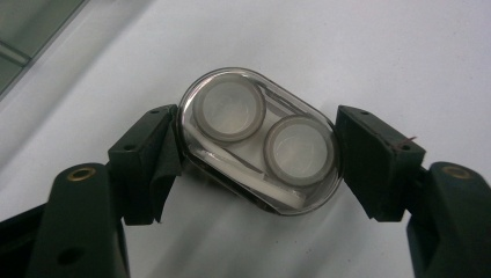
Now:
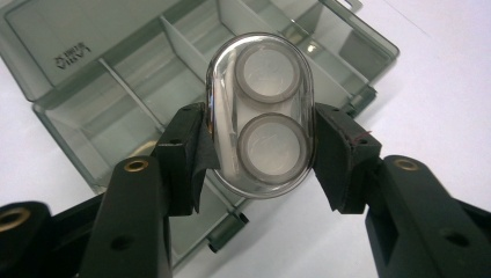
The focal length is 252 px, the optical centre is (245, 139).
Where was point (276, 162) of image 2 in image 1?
moved
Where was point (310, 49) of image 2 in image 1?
out of view
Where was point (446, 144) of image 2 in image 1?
out of view
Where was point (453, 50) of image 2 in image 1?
out of view
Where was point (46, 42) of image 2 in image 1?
out of view
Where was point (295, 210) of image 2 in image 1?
[60, 135]
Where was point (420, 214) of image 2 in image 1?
on the gripper
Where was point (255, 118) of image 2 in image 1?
moved
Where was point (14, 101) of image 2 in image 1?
out of view
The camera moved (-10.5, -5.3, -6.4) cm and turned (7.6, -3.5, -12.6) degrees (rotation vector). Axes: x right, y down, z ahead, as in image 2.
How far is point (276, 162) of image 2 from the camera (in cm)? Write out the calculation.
Same point in image 1: it moved, so can't triangulate
Depth ≈ 8.3 cm
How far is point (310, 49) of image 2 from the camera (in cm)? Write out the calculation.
Same point in image 1: out of view, so can't triangulate
Depth ≈ 20.5 cm
